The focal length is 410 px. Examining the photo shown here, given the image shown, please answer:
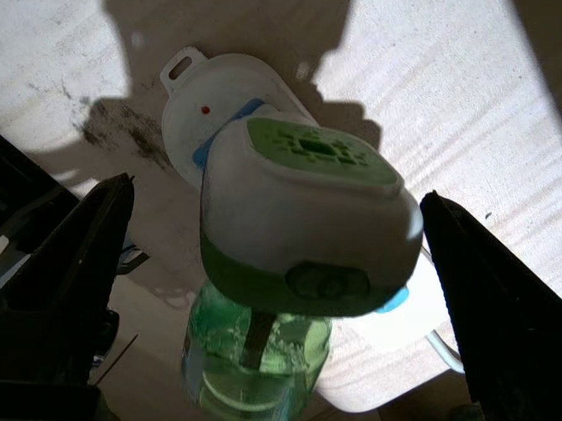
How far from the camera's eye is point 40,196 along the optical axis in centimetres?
72.8

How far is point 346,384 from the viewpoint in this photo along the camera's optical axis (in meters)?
0.28

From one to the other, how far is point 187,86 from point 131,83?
34 millimetres

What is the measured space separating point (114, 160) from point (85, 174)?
0.053 ft

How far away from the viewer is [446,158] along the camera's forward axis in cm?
20.6

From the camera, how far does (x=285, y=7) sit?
16.0 cm

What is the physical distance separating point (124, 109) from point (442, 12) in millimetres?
137

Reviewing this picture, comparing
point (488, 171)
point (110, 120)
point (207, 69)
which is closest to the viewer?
point (207, 69)

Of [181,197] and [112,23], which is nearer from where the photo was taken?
[112,23]

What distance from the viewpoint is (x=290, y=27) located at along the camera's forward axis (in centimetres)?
16.4

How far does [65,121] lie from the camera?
168 millimetres

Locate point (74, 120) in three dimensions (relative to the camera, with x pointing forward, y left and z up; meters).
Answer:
(0.168, 0.089, 0.039)

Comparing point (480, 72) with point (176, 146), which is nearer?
point (176, 146)

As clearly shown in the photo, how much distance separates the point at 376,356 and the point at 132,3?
0.24 metres

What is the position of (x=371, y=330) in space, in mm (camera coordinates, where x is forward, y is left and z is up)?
(260, -56, -75)

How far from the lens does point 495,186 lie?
0.716 feet

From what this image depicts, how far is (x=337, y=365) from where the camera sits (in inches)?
10.76
